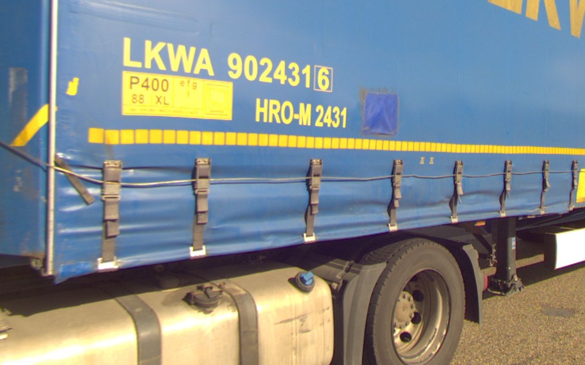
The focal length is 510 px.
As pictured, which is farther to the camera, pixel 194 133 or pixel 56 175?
pixel 194 133

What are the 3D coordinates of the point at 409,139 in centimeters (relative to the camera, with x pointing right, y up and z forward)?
(67, 24, 284)

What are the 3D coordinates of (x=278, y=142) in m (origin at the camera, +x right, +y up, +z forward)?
(-0.06, 0.18, 2.34)

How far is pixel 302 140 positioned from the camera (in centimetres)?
242

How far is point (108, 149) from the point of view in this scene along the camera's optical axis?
6.87 feet

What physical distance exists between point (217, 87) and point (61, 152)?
80 cm

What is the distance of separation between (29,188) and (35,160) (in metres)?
0.10

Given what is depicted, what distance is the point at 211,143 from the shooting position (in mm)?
2153

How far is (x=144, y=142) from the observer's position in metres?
1.99

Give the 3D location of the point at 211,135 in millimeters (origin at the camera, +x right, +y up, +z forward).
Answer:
(-368, 211, 2347)

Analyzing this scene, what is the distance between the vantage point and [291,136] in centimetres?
240

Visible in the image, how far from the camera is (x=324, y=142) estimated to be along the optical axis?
2.48 meters

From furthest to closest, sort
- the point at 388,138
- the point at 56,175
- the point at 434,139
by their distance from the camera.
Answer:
the point at 434,139 > the point at 388,138 > the point at 56,175

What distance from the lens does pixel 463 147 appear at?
10.3 feet

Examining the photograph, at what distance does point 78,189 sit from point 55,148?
16cm

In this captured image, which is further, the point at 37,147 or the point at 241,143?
the point at 241,143

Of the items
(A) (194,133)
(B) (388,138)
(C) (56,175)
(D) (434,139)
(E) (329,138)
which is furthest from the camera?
(D) (434,139)

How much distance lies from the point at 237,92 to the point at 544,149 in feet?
9.03

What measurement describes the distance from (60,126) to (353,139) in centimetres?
152

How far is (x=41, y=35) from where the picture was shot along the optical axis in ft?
6.05

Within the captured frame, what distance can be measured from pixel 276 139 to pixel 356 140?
462mm

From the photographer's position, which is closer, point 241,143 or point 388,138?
point 241,143

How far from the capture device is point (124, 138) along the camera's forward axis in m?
1.92
